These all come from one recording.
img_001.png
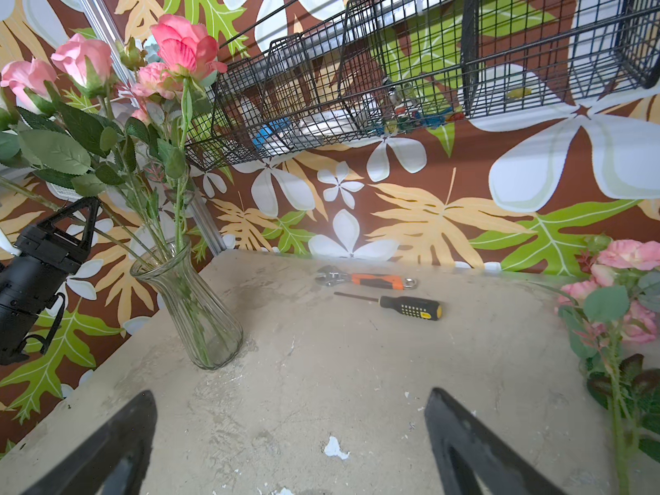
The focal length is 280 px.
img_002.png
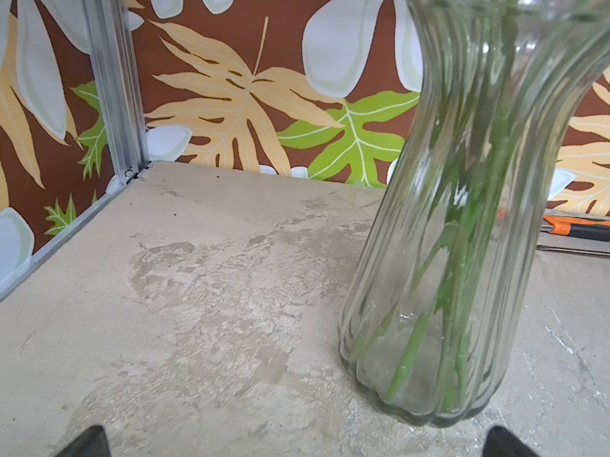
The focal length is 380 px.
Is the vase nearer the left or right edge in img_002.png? Right.
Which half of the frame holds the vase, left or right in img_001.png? Left.
